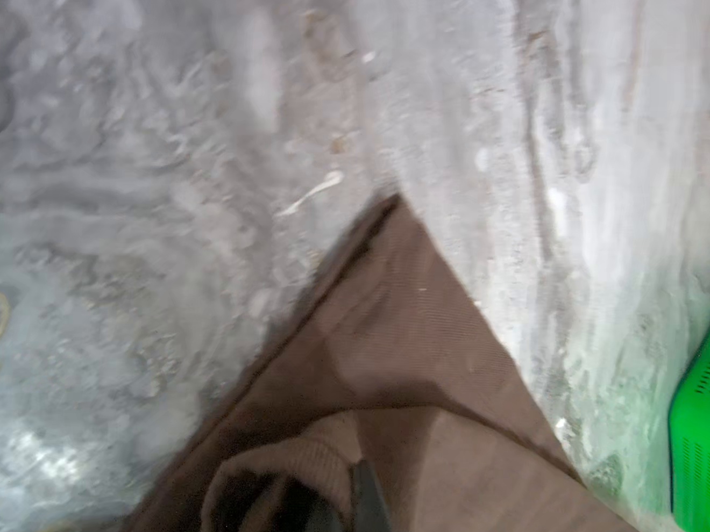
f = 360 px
- axial distance tip to the trousers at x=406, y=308 (mm): 77
- the trousers sideways distance from gripper (mm): 28 right
- gripper-frame vertical shift to the trousers (mm): 4 up
